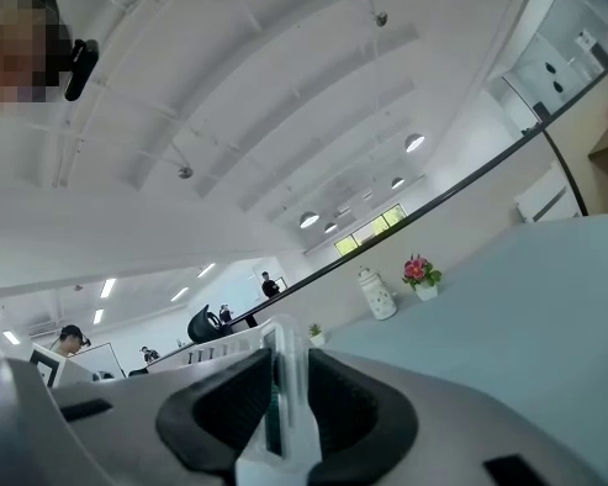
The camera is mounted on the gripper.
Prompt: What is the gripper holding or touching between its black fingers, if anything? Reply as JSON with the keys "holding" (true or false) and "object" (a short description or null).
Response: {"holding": true, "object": "clear, whitish translucent plastic object"}

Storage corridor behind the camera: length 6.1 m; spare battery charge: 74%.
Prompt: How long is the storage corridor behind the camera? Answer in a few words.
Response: 6.1 m

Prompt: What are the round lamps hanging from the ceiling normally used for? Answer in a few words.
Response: Lighting the room

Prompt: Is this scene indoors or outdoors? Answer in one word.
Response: Indoors

Prompt: How far apart, point to point, are the point at x=338, y=228 and the point at x=304, y=200? Give it in feet. A rough figure will do.
Response: 6 ft

Prompt: Find the real distance, not the image one, between the spot at x=285, y=397 and the point at x=160, y=143. Give it in feet. A rough figure will do.
Response: 10 ft

